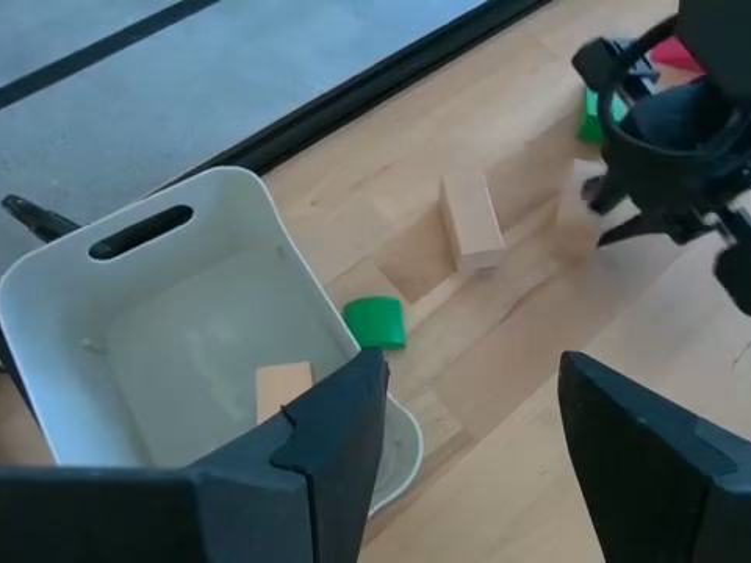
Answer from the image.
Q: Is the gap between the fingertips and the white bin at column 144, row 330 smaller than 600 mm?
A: yes
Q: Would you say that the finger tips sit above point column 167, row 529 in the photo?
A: yes
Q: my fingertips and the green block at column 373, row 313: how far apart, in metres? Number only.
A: 0.214
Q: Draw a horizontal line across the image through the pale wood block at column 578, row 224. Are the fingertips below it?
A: yes
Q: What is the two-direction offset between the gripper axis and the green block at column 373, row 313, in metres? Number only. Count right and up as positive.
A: [-0.046, -0.069]
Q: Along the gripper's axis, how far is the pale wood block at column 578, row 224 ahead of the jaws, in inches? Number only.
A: 9.9
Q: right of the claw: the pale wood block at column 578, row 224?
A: yes
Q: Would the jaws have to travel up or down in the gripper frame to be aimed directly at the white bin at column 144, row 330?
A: down
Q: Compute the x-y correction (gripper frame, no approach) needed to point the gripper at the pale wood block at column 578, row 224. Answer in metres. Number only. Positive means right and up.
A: [0.093, -0.024]
